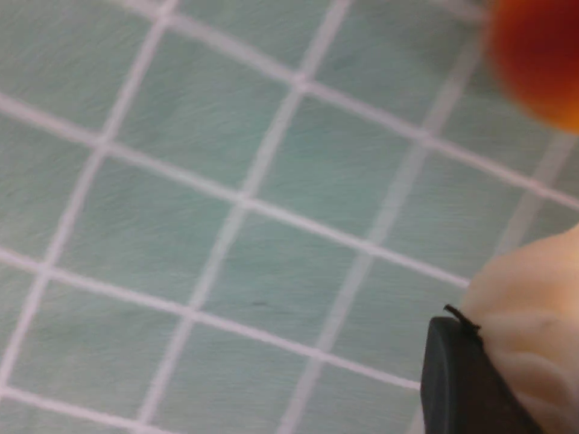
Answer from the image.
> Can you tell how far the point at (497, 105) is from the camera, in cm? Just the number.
17.0
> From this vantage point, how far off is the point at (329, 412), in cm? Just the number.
18.0
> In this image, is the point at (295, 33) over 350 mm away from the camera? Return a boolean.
False
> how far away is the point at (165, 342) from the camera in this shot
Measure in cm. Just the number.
16.8
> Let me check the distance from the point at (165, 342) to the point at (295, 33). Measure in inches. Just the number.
4.0
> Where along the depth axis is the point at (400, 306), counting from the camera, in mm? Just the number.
178
